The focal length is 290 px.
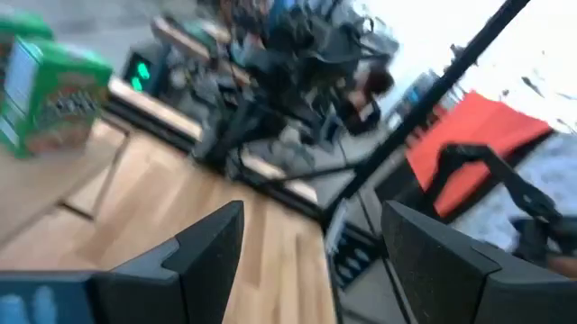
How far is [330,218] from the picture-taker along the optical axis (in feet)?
2.795

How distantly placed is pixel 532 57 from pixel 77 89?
4794 mm

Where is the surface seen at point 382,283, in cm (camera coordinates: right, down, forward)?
(76.9, 100.0, 242.1)

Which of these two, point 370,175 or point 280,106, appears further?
point 370,175

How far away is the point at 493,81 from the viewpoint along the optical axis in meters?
3.876

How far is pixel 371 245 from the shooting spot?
2.976ft

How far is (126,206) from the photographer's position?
1.719 feet

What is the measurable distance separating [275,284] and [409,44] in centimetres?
463.0

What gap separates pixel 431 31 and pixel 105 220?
485.2 cm

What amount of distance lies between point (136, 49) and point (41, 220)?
6.174 ft

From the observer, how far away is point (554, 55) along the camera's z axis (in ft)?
11.261

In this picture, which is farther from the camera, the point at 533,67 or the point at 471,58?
the point at 533,67

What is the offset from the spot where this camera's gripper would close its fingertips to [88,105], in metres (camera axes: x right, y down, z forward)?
(-0.236, -0.085, 0.215)

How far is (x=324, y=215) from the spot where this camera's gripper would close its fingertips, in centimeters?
76.4

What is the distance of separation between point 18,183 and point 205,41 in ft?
5.433

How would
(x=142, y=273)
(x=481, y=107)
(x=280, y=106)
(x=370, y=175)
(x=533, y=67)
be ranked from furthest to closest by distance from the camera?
1. (x=533, y=67)
2. (x=481, y=107)
3. (x=370, y=175)
4. (x=280, y=106)
5. (x=142, y=273)

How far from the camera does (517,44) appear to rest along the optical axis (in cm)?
369.0

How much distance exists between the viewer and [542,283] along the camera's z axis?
0.049 meters

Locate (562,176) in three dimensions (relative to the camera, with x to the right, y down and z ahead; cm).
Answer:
(203.5, 9.5, 216.3)

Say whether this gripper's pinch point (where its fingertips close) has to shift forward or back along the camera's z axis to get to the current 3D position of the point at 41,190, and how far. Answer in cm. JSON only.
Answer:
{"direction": "forward", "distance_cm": 18.5}

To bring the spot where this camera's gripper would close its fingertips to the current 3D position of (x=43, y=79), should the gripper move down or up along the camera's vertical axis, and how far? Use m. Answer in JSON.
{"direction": "up", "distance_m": 0.098}

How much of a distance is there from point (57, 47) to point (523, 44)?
15.889 feet

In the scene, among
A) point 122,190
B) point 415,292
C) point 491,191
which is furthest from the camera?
point 491,191

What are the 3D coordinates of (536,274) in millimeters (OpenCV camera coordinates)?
(49, 22, 58)

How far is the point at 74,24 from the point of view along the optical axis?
266.7cm

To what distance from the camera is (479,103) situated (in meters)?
3.342

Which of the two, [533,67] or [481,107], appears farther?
[533,67]
